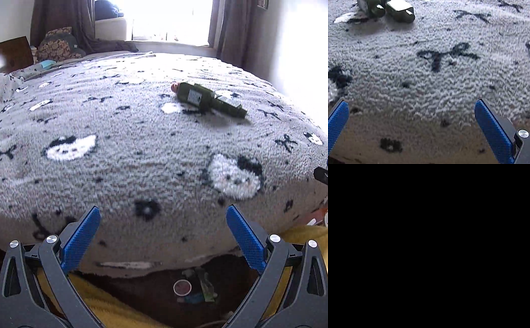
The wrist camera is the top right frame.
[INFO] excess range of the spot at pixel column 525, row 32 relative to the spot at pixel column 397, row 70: 61 mm.
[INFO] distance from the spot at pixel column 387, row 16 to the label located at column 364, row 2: 61 mm.
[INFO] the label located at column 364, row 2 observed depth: 284 mm.
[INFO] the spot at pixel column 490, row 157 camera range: 174 mm.
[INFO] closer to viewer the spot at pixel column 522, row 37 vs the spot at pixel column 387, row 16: The spot at pixel column 522, row 37.
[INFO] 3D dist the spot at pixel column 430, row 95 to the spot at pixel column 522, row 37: 213 mm.
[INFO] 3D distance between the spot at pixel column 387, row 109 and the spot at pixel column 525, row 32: 288 mm.
